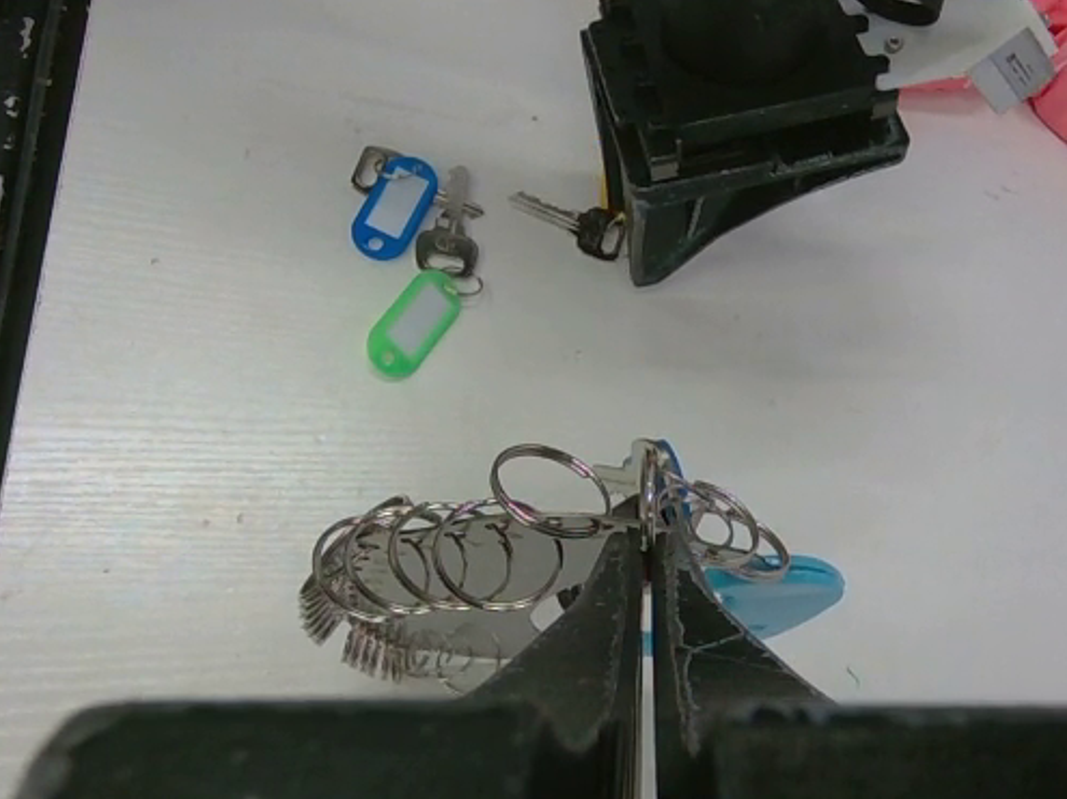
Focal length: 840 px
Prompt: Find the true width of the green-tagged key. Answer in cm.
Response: 2.1 centimetres

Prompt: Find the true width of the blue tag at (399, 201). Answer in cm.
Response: 2.3 centimetres

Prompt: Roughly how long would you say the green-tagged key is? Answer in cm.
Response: 4.6 centimetres

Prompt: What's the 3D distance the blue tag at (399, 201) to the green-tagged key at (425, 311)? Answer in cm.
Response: 5.0 centimetres

